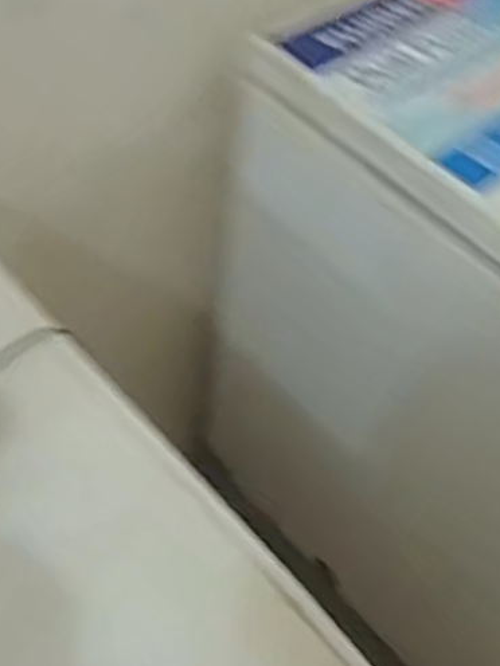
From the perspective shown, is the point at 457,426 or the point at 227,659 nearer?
the point at 227,659

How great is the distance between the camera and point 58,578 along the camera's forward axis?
61.5 centimetres

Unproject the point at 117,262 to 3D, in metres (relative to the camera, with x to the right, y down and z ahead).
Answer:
(-0.187, -0.096, 1.311)

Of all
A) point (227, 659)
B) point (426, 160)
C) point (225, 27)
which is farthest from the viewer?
point (225, 27)

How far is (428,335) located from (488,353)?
9.6 centimetres

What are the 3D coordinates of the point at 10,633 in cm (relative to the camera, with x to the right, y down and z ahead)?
(-15.9, 19.9, 58.5)

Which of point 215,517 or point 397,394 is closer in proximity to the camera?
point 215,517

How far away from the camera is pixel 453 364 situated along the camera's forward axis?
149.5 cm

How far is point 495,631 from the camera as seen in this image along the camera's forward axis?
57.29 inches

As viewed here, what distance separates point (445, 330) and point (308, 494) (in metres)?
0.36

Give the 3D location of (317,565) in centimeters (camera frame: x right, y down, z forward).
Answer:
(11.8, 40.6, 158.9)

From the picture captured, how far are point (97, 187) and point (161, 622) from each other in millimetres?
754

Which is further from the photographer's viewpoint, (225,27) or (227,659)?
(225,27)

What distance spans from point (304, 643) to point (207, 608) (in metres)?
0.07

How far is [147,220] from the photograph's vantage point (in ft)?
4.26

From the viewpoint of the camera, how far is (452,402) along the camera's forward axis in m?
1.51

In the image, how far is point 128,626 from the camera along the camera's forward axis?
1.969 feet

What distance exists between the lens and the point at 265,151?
4.282 feet

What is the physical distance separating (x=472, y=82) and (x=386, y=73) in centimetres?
9.0

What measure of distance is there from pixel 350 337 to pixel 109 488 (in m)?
0.93

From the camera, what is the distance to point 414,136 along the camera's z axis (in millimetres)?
940

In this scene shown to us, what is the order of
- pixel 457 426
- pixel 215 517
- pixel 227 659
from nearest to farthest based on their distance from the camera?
1. pixel 227 659
2. pixel 215 517
3. pixel 457 426

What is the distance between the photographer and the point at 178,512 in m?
0.67
